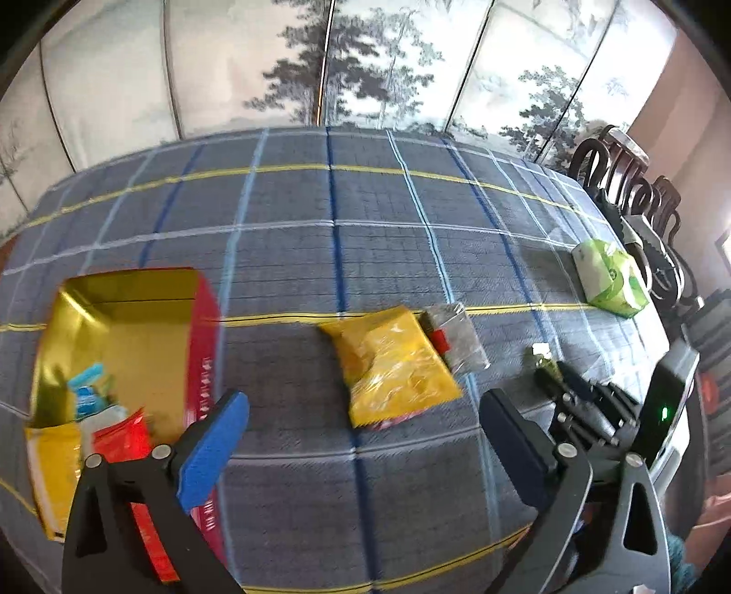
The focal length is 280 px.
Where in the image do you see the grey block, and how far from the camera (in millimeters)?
(457,336), 210 millimeters

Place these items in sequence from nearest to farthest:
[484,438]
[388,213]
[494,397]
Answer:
[494,397], [484,438], [388,213]

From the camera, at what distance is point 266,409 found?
187mm

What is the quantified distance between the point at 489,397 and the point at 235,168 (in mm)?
379

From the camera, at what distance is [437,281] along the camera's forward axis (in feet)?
0.88

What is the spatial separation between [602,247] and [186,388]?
0.48 meters

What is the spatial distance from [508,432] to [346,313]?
0.561ft

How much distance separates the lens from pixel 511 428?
0.08 metres

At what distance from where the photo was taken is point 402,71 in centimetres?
64.3

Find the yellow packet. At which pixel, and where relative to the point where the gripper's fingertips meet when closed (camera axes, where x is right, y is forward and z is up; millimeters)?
(393,365), offset (19, 46, 0)

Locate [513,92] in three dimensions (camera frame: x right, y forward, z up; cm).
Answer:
(56.6, 70.8, 82.8)

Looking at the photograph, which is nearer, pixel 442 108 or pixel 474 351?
pixel 474 351

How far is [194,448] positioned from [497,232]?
1.216ft

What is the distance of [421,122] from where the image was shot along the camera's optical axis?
0.85m

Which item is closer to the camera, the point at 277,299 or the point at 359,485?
the point at 359,485

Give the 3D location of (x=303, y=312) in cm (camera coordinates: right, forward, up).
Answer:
(-5.0, 22.9, -0.1)

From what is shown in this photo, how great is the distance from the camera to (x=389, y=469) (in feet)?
0.59

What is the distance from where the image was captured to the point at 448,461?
0.614 feet

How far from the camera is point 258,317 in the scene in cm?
22.0
